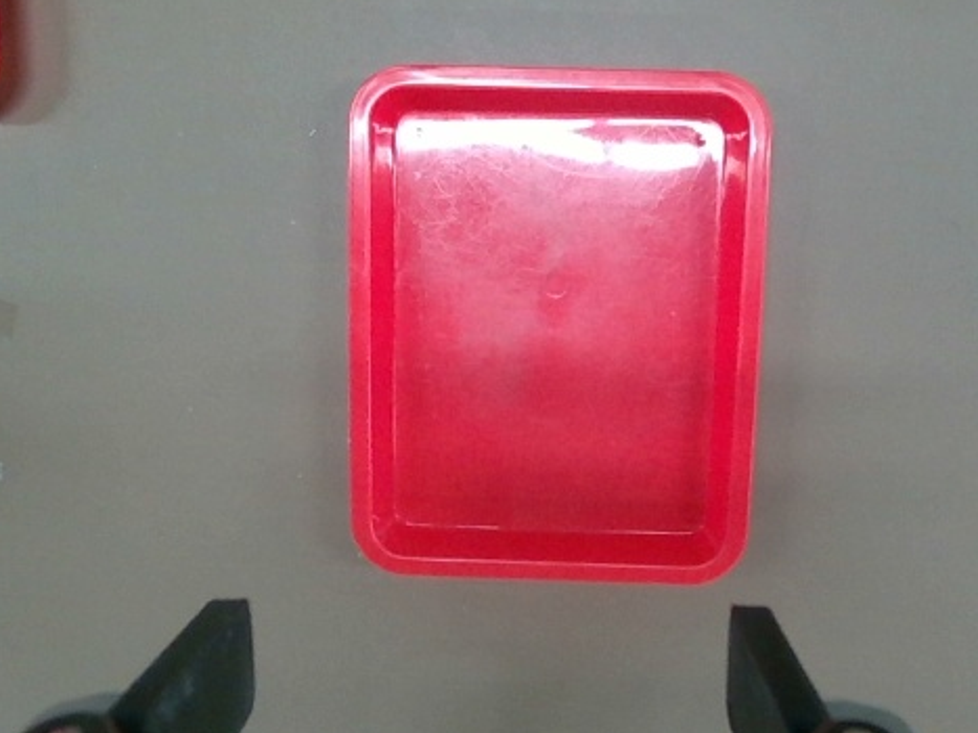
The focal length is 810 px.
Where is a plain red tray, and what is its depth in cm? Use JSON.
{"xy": [560, 348], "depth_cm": 54.9}
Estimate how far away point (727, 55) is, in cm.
52.4
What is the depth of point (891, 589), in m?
0.567
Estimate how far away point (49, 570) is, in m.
0.583
